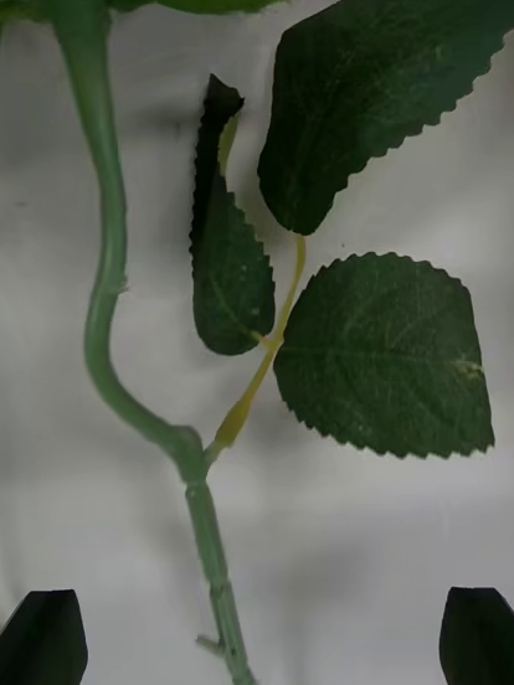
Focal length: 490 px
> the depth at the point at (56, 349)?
It's about 11.8 centimeters away.
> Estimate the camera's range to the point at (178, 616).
The depth is 14.4 centimeters.
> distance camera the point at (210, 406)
Around 12.3 centimeters.
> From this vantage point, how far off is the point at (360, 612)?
The camera is 14.3 centimeters from the point at (360, 612).
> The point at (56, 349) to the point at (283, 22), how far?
Just about 8.7 centimeters.
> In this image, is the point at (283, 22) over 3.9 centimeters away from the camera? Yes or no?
Yes
